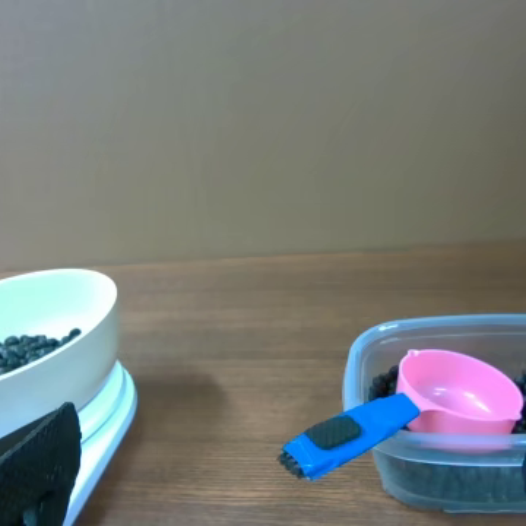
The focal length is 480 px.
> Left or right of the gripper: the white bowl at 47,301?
left
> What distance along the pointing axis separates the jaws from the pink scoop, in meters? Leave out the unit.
0.168
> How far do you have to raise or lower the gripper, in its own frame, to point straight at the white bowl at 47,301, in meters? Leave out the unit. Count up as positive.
-0.133
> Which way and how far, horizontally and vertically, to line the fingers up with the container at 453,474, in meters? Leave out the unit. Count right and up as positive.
0.075, -0.133
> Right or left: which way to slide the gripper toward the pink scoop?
right
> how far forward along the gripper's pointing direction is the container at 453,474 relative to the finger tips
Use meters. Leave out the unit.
0.108
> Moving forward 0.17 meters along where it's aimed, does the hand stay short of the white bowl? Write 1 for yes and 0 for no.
1
